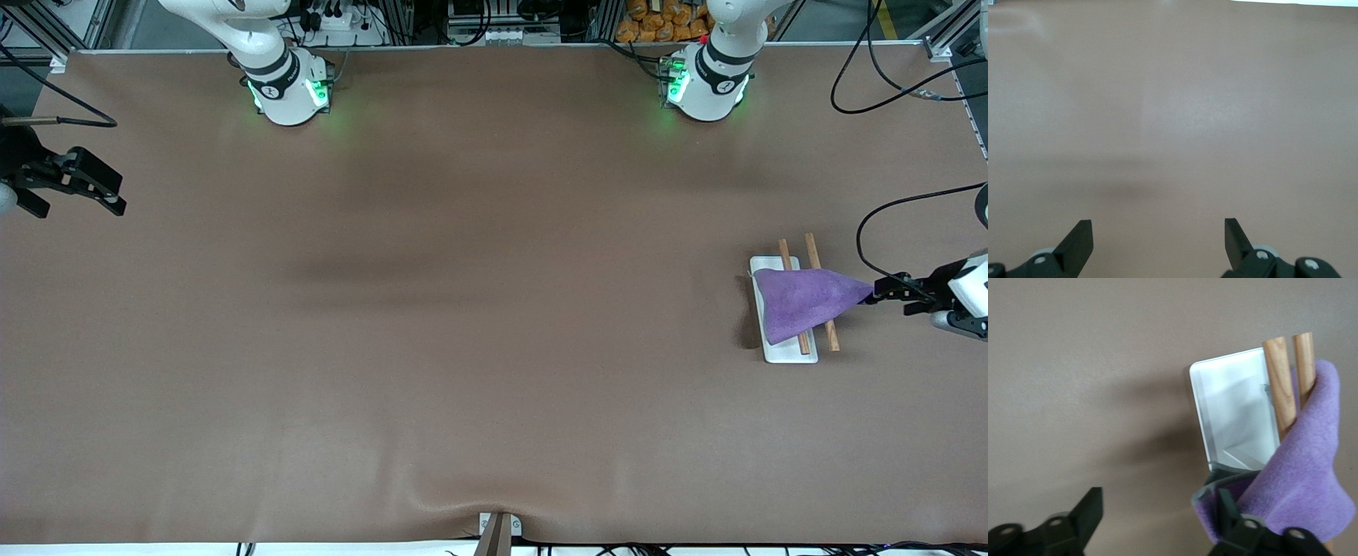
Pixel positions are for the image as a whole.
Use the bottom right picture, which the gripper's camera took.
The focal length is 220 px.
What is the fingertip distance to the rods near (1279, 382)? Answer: Around 0.12m.
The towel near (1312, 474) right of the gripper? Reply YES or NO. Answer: YES.
